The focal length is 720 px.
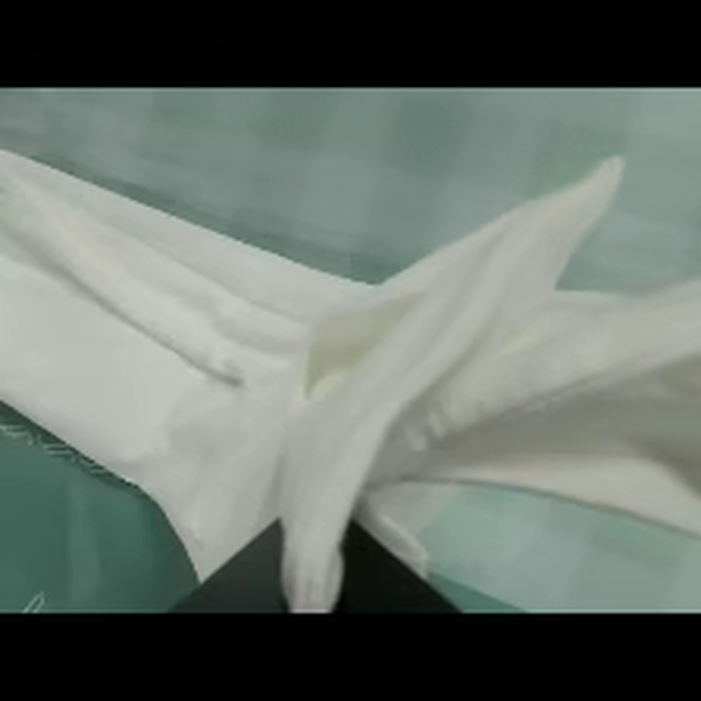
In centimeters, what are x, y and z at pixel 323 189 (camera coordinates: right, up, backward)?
(1.1, 11.3, -40.5)

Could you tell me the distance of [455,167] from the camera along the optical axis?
1.235ft

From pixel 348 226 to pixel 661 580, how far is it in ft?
0.772

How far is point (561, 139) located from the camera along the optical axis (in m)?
0.358

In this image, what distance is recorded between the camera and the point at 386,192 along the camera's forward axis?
15.37 inches

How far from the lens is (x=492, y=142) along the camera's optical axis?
370mm

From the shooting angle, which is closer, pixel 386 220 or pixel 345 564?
pixel 345 564

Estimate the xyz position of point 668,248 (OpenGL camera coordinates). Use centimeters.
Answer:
(17.3, 6.7, -34.2)

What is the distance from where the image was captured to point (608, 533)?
1.115ft

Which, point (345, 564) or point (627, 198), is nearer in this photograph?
point (345, 564)

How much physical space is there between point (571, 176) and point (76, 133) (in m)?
0.308

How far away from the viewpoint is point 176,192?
44.2cm

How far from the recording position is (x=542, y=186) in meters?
0.360

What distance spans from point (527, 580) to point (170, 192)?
11.91 inches

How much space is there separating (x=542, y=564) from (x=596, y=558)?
0.024 m

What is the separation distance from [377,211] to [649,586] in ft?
0.757

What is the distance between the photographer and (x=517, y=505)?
35.6cm

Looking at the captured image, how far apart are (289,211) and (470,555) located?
21.4cm

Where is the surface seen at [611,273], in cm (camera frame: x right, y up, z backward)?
(14.8, 5.6, -34.7)

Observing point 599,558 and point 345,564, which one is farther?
point 599,558

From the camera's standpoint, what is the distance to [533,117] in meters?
0.363
